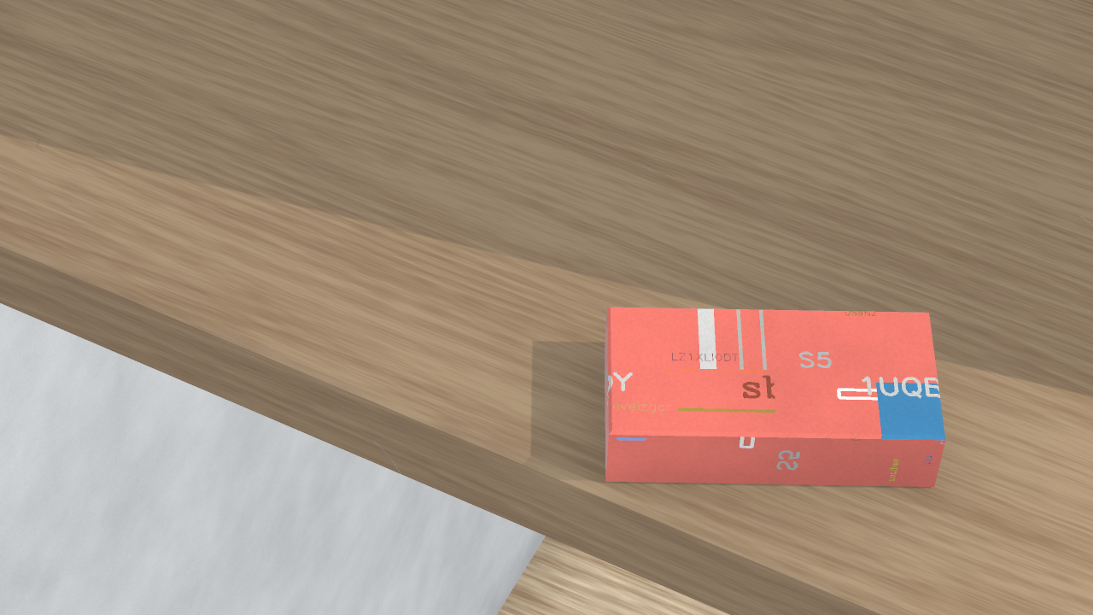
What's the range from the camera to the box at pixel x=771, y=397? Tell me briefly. It's roughly 56.6 centimeters from the lens.
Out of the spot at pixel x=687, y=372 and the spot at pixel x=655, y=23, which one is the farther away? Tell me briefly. The spot at pixel x=655, y=23 is more distant.
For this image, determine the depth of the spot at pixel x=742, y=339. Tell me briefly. Estimated at 57.8 centimeters.
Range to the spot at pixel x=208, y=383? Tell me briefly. It's 62.3 centimeters away.
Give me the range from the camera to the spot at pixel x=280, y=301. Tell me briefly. It's about 61.0 centimeters away.
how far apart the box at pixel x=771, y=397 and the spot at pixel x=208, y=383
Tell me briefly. Best guess: 15.5 centimeters.
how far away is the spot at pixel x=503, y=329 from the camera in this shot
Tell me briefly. Approximately 60.5 centimeters.
